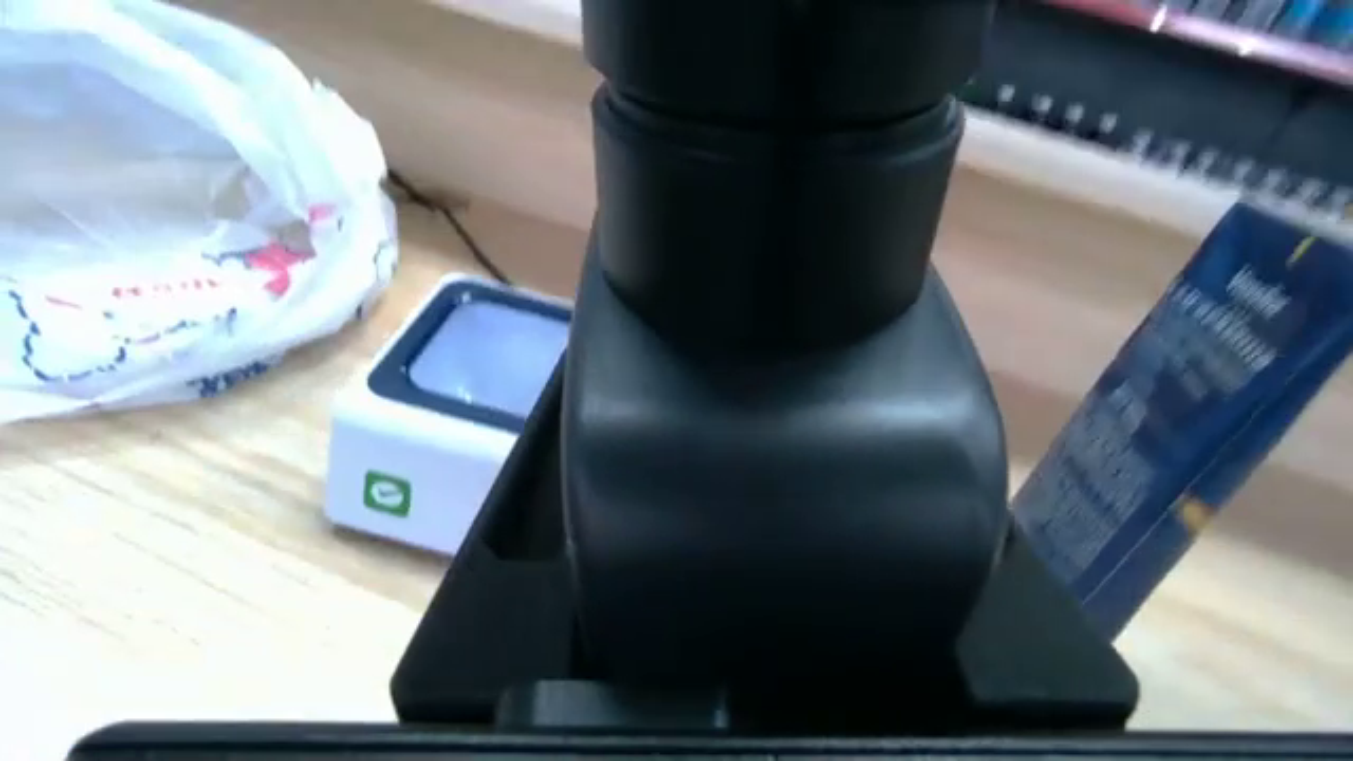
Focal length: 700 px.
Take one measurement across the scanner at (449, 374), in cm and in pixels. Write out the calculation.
True span ≈ 12.4 cm
Opposite edges: (366, 534), (496, 284)
Span in pixels = sqrt((496 - 366)^2 + (534 - 284)^2) = 282 px
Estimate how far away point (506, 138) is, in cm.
58.6
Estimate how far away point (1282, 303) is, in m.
0.207
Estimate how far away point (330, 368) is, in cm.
35.8
